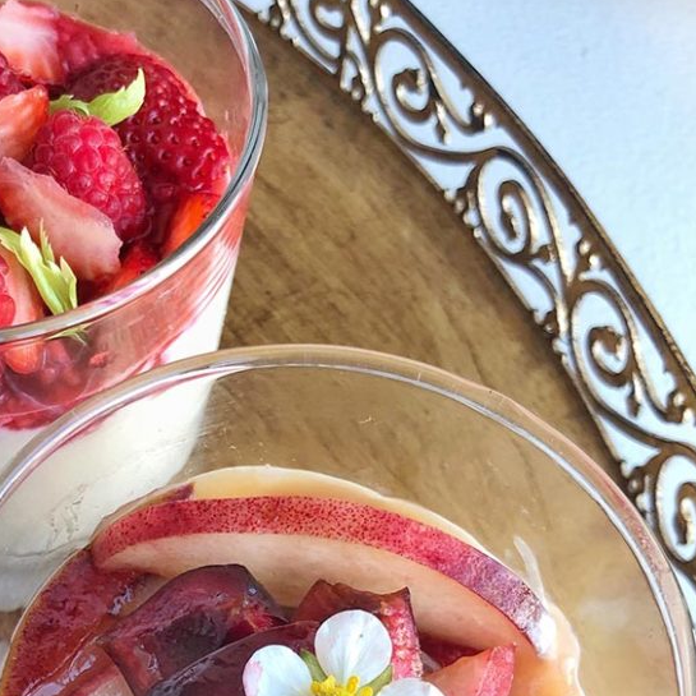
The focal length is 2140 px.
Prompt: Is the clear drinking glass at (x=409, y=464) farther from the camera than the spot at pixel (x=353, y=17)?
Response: Nope.

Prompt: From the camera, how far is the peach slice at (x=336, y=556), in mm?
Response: Roughly 262 millimeters.

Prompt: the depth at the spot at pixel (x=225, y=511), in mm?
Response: Roughly 265 millimeters.

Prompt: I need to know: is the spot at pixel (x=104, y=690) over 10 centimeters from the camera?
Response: Yep.

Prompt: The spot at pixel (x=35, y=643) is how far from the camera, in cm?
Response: Roughly 26.6 centimeters.

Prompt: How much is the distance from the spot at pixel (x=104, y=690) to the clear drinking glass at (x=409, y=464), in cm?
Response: Roughly 5.7 centimeters.

